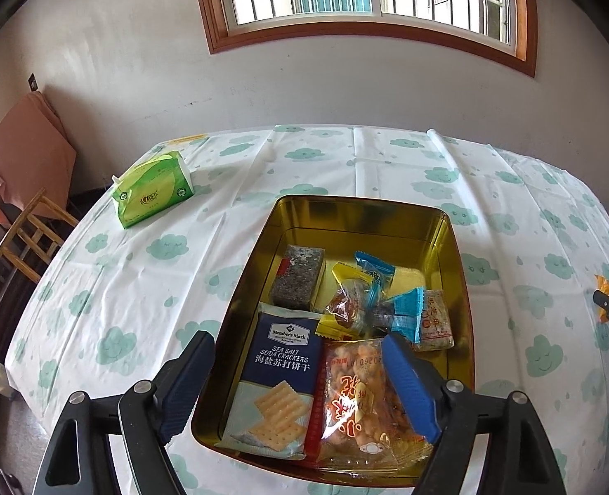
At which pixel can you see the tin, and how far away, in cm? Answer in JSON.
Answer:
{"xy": [454, 252], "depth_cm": 19.5}

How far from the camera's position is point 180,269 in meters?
0.272

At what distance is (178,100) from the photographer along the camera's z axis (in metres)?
1.100

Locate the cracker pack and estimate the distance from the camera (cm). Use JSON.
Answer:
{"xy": [274, 383], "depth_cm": 15.3}

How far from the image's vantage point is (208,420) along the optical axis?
0.426 feet

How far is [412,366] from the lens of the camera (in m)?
0.081

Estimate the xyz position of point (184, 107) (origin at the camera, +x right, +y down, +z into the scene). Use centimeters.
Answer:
(-64.6, -77.8, 113.0)

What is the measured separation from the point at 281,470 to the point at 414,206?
24.4 cm

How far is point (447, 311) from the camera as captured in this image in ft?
0.594

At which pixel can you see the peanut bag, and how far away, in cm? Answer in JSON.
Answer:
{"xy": [362, 402], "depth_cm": 12.9}

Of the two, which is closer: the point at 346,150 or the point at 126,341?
the point at 126,341

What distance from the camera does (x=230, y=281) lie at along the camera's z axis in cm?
25.5

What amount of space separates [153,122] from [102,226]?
122.6 cm

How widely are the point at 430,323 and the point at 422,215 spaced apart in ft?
0.367

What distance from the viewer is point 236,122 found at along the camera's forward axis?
1171 mm

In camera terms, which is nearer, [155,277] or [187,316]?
[187,316]

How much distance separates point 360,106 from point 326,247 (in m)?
1.006

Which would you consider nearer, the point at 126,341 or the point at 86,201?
the point at 126,341

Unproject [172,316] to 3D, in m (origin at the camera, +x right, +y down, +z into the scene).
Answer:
(-0.137, 0.069, 0.230)

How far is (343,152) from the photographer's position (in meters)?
0.418
